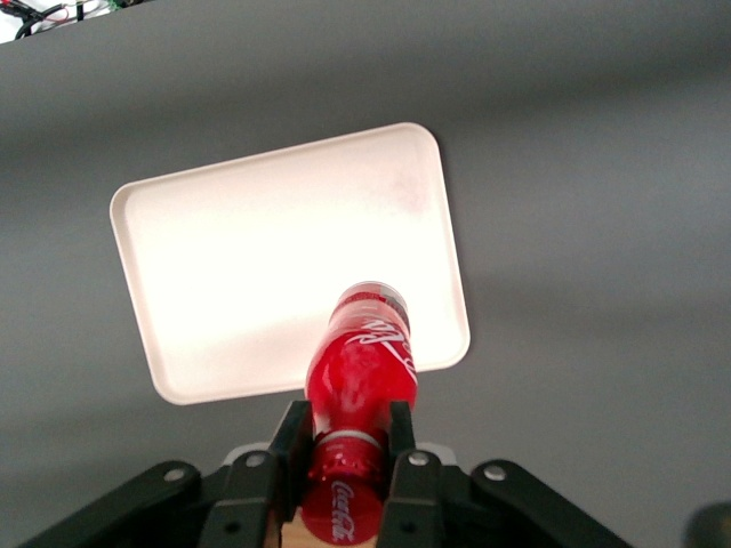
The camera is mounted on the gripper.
- Distance of the point at [409, 54] from the lens?
- 45.3 cm.
- distance from camera to the point at [122, 393]?
- 54.1 cm.
- How far is the point at [88, 172] from me, looking through this camera?
- 50.3 cm.
- What is the distance between the point at [88, 172] and the point at [243, 50], measured point to point?
- 22.9 cm.
- Camera-to-point at [314, 223] range?
- 48.6 cm.
- Need depth of the point at [243, 50] from the camera.
- 46.8 cm.
- In this picture, how far from the camera is the point at [521, 312]?
- 48.2 cm.
